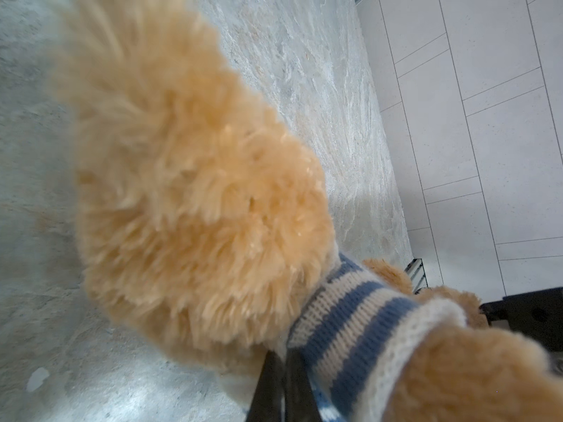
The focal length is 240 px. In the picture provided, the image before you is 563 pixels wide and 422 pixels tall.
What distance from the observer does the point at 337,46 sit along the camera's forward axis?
50.5 centimetres

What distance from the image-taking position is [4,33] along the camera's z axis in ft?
0.438

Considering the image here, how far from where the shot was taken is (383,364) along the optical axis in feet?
0.221

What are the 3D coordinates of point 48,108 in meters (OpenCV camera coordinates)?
(-0.134, -0.055, 0.139)

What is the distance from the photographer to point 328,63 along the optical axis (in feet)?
1.477

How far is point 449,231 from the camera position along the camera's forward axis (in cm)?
62.7

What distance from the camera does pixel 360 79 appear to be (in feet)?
1.879

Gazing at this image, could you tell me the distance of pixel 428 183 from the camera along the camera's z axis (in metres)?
0.648

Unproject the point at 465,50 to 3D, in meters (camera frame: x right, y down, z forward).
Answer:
(0.434, -0.354, 0.577)

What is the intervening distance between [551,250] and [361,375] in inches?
28.71

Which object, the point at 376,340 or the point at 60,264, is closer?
the point at 376,340

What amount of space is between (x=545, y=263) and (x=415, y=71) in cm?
52.8

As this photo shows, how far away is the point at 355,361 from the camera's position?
0.071 meters

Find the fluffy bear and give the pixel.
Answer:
[194,200]

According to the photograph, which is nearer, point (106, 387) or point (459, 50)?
point (106, 387)

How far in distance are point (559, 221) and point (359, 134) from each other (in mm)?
470

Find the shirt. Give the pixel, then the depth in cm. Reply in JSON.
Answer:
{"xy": [352, 329], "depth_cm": 7.6}

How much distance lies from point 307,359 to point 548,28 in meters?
0.779

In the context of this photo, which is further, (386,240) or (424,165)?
(424,165)
